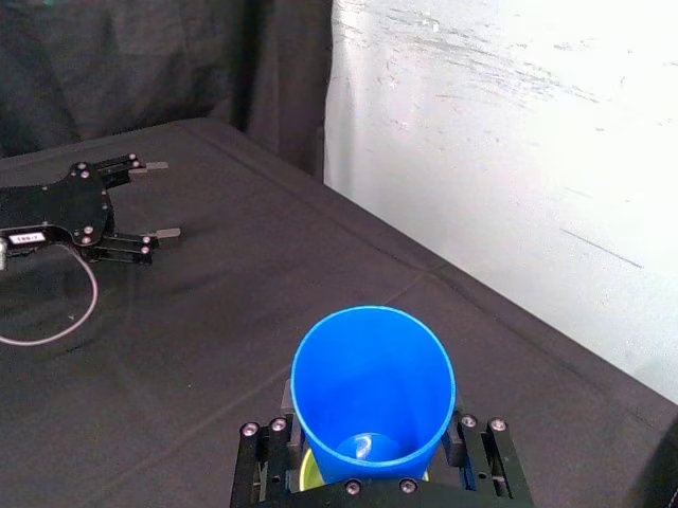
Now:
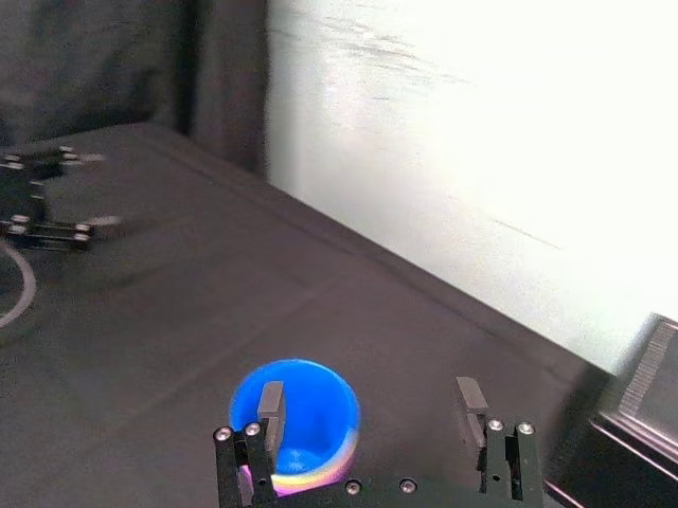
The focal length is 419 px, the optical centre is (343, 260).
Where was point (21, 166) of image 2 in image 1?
[92, 175]
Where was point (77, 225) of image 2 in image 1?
[140, 238]
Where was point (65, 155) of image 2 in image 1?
[132, 163]
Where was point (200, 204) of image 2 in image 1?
[258, 207]
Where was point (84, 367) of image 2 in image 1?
[144, 378]
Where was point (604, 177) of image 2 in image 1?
out of view
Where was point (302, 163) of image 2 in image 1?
[358, 160]
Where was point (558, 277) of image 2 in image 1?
[637, 297]
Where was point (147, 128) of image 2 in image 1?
[207, 125]
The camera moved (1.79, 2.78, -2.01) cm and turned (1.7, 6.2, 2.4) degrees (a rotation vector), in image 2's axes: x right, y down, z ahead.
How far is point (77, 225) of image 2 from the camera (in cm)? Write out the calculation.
In image 1: (140, 238)
Lens distortion: small
Corrected for the turn = (140, 238) rotated by (-1.7, -6.2, -2.4) degrees = (80, 260)
Disparity in y = 260 − 225 = 35 px
Pixels from centre = 260 − 260 = 0 px
Depth = (focal length × move down − pixels from centre × move ahead) / disparity = (419 × 2.78 − 0 × (-2.01)) / 35 = (1164.82 − 0) / 35 = 1164.82 / 35 = 33.3 cm
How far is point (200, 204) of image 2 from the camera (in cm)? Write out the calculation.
In image 1: (258, 207)
Lens distortion: small
Corrected for the turn = (258, 207) rotated by (-1.7, -6.2, -2.4) degrees = (208, 223)
Disparity in y = 223 − 204 = 19 px
Pixels from centre = 223 − 260 = -37 px
Depth = (focal length × move down − pixels from centre × move ahead) / disparity = (419 × 2.78 − (-37) × (-2.01)) / 19 = (1164.82 − 74.37) / 19 = 1090.45 / 19 = 57.4 cm
